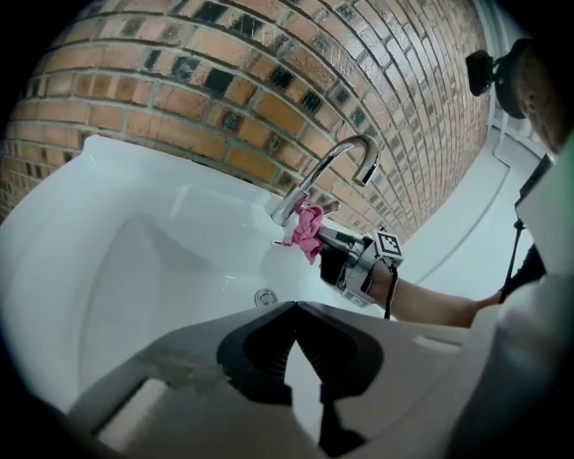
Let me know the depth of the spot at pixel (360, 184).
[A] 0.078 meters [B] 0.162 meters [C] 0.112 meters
B
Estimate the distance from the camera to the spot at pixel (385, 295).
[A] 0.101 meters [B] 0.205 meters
B
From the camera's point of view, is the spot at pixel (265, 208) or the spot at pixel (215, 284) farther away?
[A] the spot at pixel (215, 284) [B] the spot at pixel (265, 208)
B
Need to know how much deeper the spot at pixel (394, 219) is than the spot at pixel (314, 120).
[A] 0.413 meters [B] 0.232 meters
A
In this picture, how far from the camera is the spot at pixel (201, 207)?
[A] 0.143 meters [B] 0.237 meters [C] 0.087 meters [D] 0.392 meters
B
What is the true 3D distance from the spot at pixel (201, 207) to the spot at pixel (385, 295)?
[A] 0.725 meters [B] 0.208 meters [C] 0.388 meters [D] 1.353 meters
C
